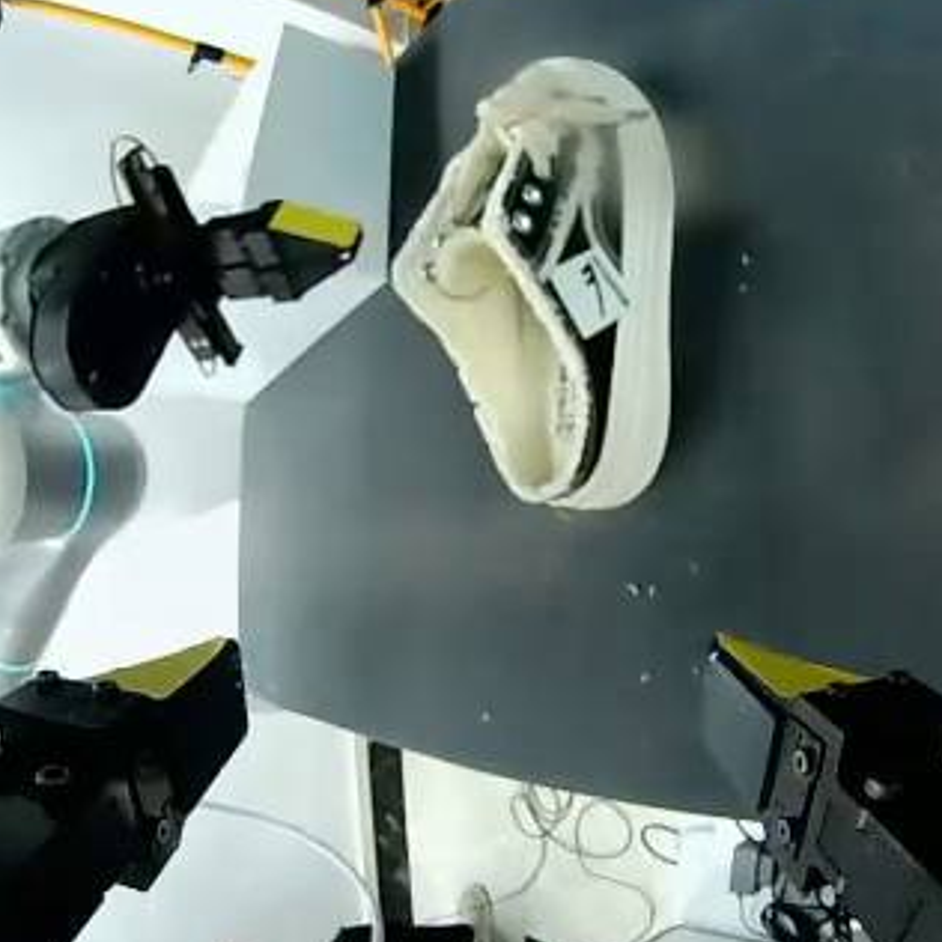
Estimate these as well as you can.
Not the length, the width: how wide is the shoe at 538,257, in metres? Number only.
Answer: 0.136
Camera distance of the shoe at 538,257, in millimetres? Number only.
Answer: 267
